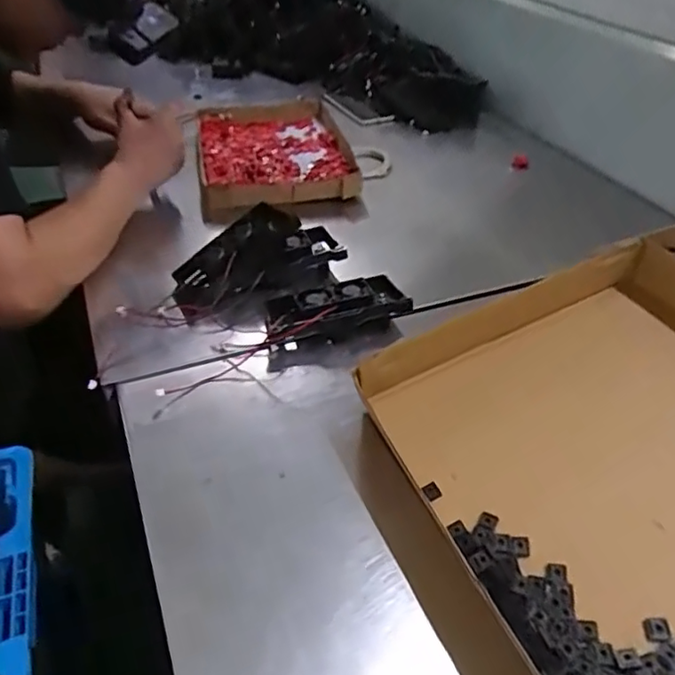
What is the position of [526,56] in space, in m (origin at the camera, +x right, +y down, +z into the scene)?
(0.405, -0.604, 1.281)

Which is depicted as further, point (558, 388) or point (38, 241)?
point (38, 241)

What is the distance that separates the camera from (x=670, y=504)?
0.553m

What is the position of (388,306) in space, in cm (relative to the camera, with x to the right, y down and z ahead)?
(5.4, -3.2, 62.8)

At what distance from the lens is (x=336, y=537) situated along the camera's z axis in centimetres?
45.0

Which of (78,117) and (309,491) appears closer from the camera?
(309,491)

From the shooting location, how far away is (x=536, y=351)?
1.710 ft

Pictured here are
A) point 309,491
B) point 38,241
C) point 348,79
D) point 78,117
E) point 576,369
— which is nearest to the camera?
point 309,491

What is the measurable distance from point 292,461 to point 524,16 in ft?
3.692

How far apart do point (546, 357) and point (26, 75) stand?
1.185 meters

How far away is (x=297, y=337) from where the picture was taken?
0.621m

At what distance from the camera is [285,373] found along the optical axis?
0.602m

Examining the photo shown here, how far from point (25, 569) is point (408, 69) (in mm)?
1044

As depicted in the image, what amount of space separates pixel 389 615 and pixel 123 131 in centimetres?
79.7

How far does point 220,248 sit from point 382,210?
28.3 cm

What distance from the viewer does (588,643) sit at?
1.246 ft

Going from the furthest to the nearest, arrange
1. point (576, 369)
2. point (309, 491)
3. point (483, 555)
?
point (576, 369)
point (309, 491)
point (483, 555)

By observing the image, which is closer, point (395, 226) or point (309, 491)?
point (309, 491)

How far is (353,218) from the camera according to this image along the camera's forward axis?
0.847 m

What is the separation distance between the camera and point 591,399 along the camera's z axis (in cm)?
54.3

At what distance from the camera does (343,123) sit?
3.365ft

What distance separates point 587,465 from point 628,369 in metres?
0.100

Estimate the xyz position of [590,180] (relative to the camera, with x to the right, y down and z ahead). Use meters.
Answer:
(0.610, -0.379, 1.441)
